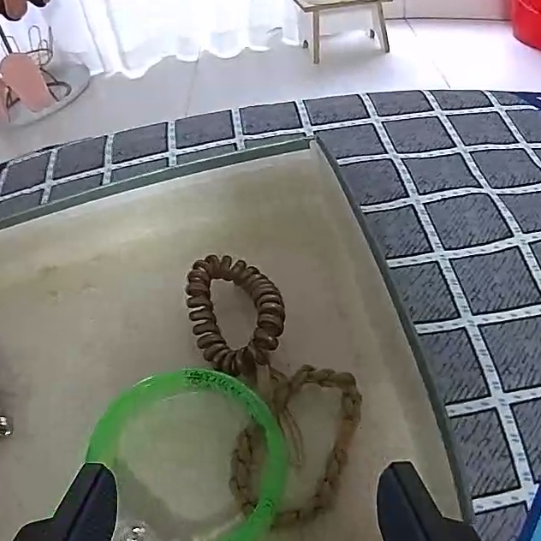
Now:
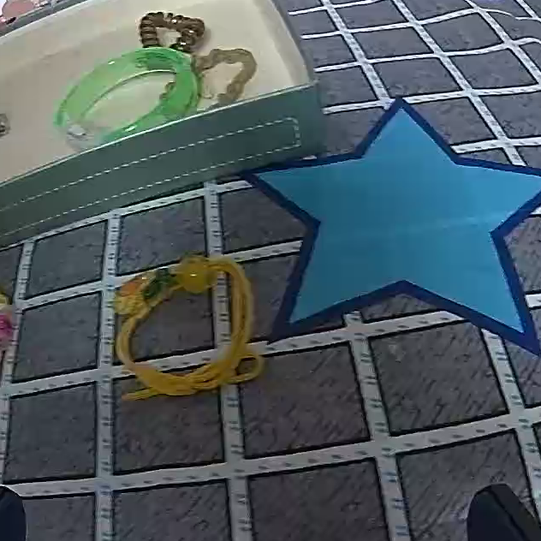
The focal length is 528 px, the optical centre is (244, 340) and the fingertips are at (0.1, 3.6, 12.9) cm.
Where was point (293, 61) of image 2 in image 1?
[417, 410]
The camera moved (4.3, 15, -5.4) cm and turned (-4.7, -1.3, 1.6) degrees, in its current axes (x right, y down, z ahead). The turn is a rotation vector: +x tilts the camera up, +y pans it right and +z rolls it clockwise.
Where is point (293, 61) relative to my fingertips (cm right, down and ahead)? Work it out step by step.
Same point in image 1: (417, 410)
Lens distortion: too large to triangulate
Depth ≈ 22.4 cm
Right of the camera ≈ 2.3 cm
Down from the camera ≈ -13.3 cm
Offset = (right, down, depth) − fingertips = (2.3, -13.3, 22.4) − (0.1, 3.6, 12.9) = (2.2, -16.9, 9.5) cm
Between the fingers? no
